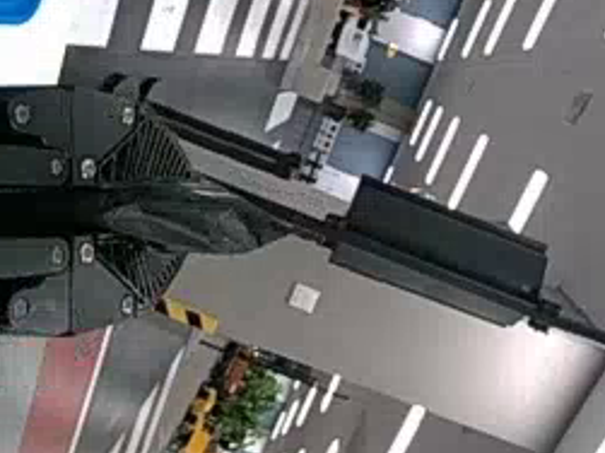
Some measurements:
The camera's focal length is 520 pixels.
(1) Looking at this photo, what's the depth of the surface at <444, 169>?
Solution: 755.0 centimeters
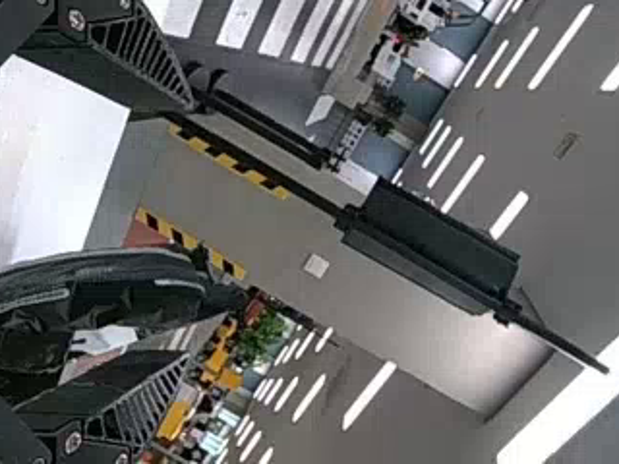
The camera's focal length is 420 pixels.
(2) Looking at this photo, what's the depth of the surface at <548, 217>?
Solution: 331.4 centimeters
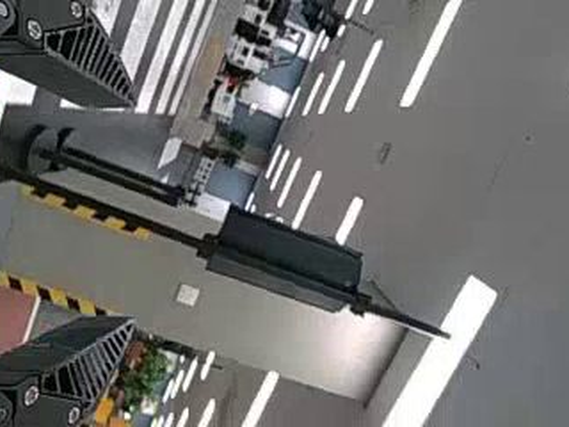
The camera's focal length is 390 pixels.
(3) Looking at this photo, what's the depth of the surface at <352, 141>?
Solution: 545.0 centimeters
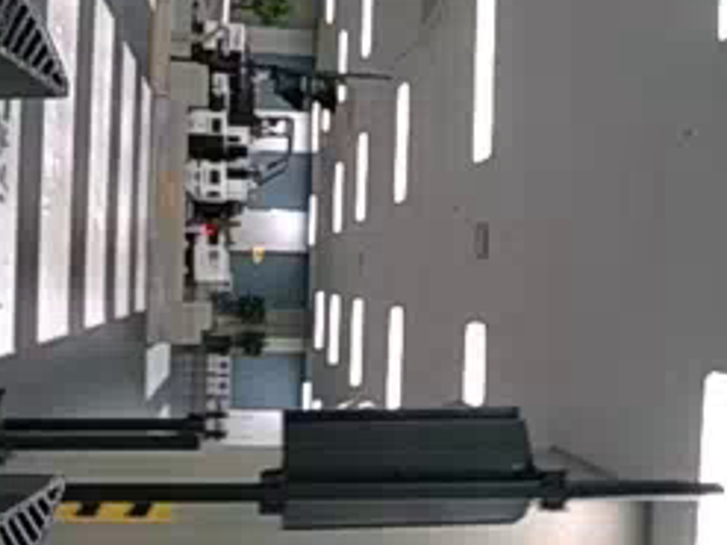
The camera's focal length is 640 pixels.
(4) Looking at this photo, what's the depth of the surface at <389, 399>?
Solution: 670.7 centimeters
